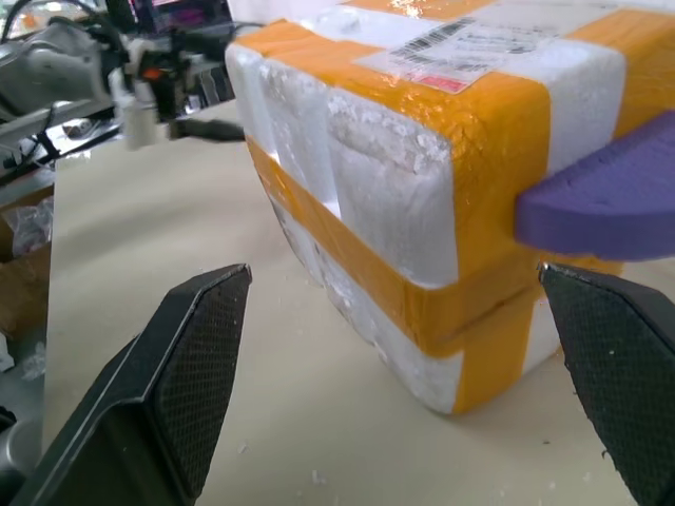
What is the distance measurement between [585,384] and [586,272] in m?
0.024

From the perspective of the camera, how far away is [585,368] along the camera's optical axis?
0.271 feet

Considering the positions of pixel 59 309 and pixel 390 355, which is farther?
pixel 59 309

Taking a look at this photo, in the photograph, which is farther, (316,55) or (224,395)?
(316,55)

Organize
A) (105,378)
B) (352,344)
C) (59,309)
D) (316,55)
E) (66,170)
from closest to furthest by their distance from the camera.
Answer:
(105,378)
(316,55)
(352,344)
(59,309)
(66,170)

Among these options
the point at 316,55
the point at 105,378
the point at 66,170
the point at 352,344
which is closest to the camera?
the point at 105,378

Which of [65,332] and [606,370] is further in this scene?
[65,332]

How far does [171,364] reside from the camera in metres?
0.062

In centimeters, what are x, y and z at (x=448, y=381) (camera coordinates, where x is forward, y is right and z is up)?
(22.8, 6.4, -7.1)

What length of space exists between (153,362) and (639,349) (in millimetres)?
77

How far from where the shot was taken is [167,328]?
0.068m

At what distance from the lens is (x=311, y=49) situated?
0.220m

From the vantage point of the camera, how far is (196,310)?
0.073 metres

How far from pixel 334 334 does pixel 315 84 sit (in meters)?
0.211

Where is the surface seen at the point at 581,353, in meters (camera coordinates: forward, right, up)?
(0.084, 0.051, -0.021)

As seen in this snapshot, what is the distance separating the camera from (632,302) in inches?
2.84

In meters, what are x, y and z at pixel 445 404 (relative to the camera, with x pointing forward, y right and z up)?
(0.249, 0.068, -0.091)

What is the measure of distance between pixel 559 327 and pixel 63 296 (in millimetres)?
506

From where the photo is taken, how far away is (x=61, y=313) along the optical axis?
0.441 metres

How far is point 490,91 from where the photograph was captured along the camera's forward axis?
13.5 cm

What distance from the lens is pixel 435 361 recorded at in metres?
0.212

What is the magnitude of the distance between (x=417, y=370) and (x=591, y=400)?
158 millimetres
